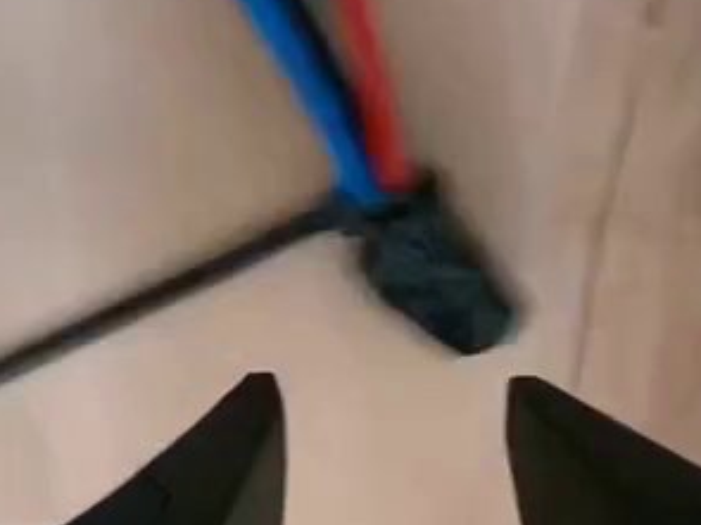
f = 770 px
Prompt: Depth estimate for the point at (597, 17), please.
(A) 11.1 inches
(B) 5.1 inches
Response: (B) 5.1 inches

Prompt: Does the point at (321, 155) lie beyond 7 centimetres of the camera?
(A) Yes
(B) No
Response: (A) Yes

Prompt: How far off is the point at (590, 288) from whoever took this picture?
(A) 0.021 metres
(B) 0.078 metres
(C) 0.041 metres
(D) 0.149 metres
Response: (D) 0.149 metres

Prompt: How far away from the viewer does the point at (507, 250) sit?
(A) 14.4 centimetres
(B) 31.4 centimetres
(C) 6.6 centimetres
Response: (A) 14.4 centimetres

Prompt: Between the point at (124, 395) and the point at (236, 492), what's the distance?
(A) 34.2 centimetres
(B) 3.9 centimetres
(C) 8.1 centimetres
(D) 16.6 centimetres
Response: (C) 8.1 centimetres

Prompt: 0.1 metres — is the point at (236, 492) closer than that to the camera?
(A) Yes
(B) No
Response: (A) Yes

